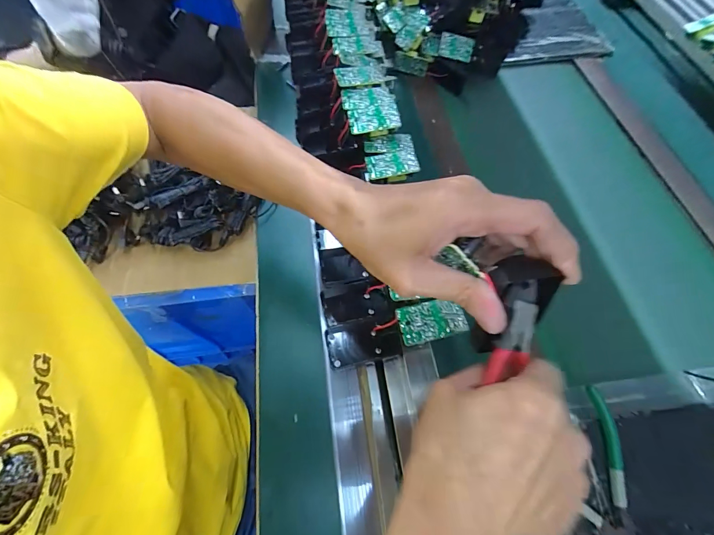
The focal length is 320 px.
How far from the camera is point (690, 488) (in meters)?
0.291

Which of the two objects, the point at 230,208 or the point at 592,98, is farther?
the point at 592,98

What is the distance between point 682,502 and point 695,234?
1.352 ft

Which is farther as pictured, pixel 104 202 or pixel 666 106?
pixel 666 106

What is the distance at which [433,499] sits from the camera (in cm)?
15.5

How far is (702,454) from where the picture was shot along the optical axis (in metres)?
0.308

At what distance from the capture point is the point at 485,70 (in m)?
0.628

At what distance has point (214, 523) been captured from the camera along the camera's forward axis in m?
0.365

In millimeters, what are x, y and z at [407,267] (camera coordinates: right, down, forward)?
(31, 0, 198)

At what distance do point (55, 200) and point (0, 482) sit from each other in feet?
0.610

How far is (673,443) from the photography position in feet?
1.021

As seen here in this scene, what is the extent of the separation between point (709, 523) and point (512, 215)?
0.345 meters

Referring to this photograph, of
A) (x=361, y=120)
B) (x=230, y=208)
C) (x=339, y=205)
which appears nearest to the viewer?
(x=339, y=205)

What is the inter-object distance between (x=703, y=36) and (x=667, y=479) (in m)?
0.767

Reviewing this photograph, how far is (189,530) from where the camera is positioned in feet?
1.117

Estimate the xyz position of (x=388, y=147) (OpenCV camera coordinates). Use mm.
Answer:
(41, -158, 426)

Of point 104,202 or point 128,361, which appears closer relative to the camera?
point 128,361

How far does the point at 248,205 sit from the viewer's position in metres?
0.485

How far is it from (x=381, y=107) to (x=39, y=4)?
0.428 m

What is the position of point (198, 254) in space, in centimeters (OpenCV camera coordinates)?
(-23.5, -1.9, 47.9)

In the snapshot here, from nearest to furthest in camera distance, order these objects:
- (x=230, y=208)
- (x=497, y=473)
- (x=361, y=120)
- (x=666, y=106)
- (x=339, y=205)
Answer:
(x=497, y=473)
(x=339, y=205)
(x=361, y=120)
(x=230, y=208)
(x=666, y=106)

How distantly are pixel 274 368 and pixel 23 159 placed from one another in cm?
38.6

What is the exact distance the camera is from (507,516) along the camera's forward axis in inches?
5.91
